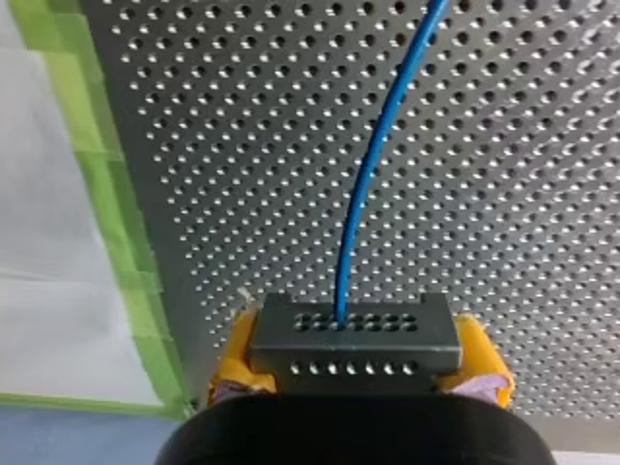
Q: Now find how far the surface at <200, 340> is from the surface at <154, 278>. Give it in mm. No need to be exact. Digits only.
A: 89
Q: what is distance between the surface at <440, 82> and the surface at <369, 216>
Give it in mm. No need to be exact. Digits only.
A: 124
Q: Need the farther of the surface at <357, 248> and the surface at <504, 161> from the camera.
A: surface at <357, 248>
